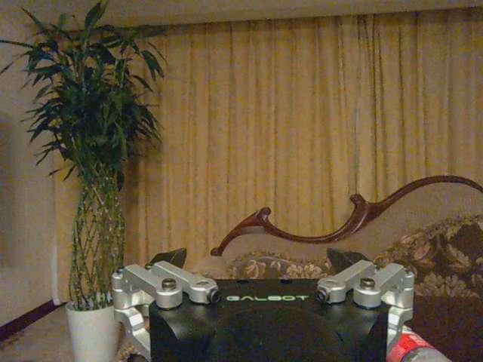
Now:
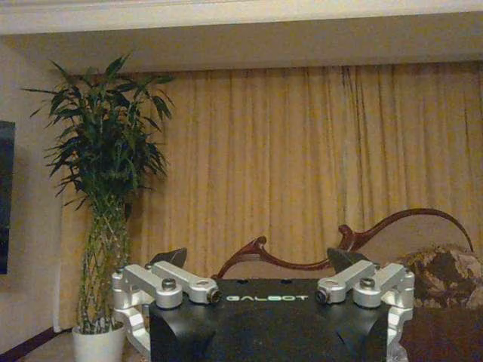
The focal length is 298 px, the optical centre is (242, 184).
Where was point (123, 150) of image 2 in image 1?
[110, 113]
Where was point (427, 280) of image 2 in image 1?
[450, 255]
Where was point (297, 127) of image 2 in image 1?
[306, 86]
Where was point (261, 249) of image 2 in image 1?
[265, 220]
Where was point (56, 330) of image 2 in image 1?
[56, 303]
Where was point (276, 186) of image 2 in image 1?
[282, 153]
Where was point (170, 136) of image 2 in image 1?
[166, 99]
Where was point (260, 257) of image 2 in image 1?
[264, 229]
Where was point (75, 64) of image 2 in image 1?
[54, 16]
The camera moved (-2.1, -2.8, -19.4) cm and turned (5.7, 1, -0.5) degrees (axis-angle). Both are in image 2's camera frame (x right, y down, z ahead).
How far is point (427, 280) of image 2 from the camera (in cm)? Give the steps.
Match in image 1: (450, 255)
Lens distortion: small
Corrected for the turn = (450, 255) rotated by (-5.7, -1, 0.5) degrees = (448, 288)
Parallax in x = 448 − 427 = 21 px
Pixels from centre = 448 − 242 = 206 px
Depth = (focal length × move right − pixels from centre × move ahead) ÷ parallax = (298 × (-2.1) − 206 × (-19.4)) ÷ 21 = (-625.8 − (-3996.4)) ÷ 21 = 3370.6 ÷ 21 = 160.5 cm
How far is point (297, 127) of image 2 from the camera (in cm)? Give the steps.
Match in image 1: (306, 86)
Lens distortion: small
Corrected for the turn = (306, 86) rotated by (-5.7, -1, 0.5) degrees = (300, 119)
Parallax in y = 119 − 127 = -8 px, too small to triangulate
Depth by eye ≈ 259.7 cm
